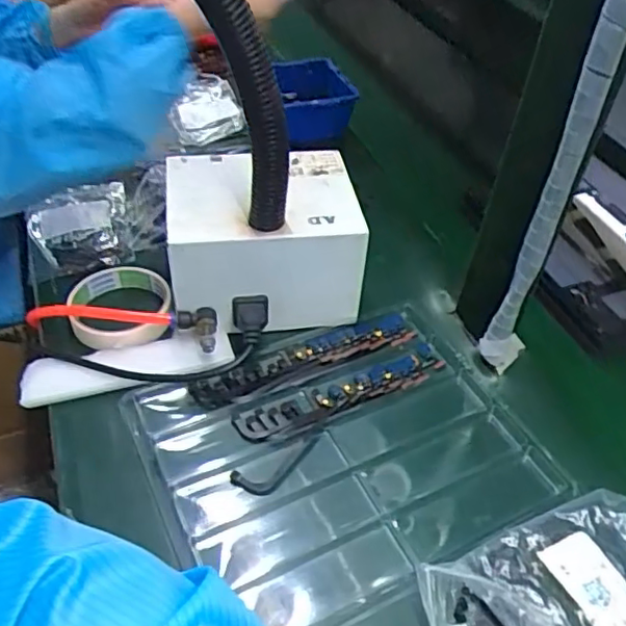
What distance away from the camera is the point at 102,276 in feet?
1.890

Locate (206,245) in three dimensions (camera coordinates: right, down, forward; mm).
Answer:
(-82, -51, 485)

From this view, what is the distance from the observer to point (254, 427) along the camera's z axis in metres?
0.481

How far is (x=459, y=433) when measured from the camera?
488mm

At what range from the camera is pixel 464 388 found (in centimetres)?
52.0

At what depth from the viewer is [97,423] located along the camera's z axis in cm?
48.3

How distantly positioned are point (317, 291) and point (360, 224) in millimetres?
66

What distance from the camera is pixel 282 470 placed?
1.499 ft

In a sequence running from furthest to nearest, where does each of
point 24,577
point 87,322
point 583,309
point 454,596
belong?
point 583,309, point 87,322, point 454,596, point 24,577

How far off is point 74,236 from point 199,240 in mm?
218

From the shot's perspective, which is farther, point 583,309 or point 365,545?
point 583,309

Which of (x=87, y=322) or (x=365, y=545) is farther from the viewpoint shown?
(x=87, y=322)

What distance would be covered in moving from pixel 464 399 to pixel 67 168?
39.2 centimetres

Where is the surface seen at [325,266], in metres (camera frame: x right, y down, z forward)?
(0.010, -0.037, 0.500)

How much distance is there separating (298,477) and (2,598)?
0.200 m

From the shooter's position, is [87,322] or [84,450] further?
[87,322]

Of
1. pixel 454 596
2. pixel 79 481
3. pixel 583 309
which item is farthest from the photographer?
pixel 583 309

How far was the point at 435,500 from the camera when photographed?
44.6cm

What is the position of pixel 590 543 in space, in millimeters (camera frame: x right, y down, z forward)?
(181, 150, 412)

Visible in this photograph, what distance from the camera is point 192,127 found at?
816mm

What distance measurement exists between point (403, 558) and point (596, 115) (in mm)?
303

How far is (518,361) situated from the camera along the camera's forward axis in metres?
0.551

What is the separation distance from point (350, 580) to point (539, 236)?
0.890 ft
